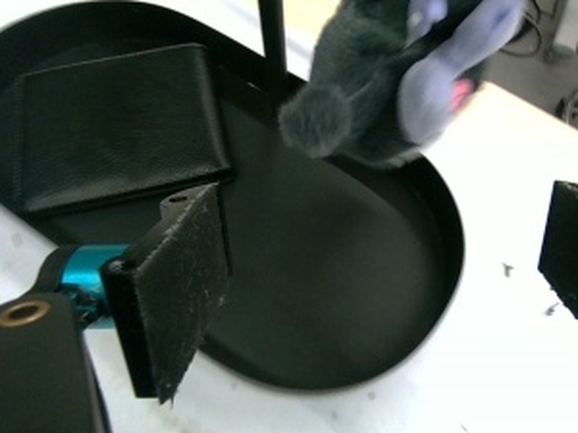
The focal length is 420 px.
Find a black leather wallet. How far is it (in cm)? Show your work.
Position in the image: (118, 135)
Opposite edges: (17, 147), (216, 110)
Size in the image = sqrt((216 - 17)**2 + (147 - 110)**2) = 202 px
Physical size ~ 11.0 cm
Depth = focal length * physical size / size in the image = 420 * 11.0 / 202 = 22.9 cm
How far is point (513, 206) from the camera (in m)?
0.26
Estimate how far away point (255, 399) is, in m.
0.20
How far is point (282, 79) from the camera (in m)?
0.24
